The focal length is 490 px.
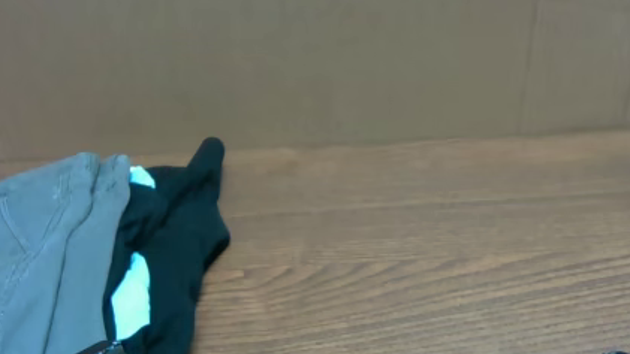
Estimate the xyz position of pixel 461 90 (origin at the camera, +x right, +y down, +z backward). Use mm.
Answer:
(183, -108, -593)

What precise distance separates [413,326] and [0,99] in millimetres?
563

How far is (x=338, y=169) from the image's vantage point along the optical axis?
564mm

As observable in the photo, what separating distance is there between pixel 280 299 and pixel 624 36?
0.516 m

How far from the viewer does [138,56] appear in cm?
58.9

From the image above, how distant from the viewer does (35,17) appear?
0.573 metres

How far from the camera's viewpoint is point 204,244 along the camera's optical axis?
1.345 ft

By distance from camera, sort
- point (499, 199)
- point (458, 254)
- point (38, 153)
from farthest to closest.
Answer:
point (38, 153) > point (499, 199) > point (458, 254)

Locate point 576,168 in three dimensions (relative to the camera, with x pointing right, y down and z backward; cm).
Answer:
(29.6, -1.0, -52.0)

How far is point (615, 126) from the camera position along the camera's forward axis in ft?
2.003

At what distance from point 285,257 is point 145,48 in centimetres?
31.8

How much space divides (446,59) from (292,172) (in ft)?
0.750

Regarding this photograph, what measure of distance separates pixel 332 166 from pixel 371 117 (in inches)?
3.57

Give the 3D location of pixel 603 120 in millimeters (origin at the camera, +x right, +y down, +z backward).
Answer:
(382, -76, -607)

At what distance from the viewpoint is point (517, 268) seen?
1.235ft

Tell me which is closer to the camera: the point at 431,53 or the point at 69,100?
the point at 431,53

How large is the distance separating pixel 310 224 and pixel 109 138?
0.320m

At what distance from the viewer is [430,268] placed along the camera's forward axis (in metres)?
0.389

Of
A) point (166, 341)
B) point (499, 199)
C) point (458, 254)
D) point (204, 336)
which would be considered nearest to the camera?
point (166, 341)

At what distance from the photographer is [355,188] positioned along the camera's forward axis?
51.9cm

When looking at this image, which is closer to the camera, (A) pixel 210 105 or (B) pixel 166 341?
(B) pixel 166 341

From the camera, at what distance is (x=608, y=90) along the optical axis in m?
0.589
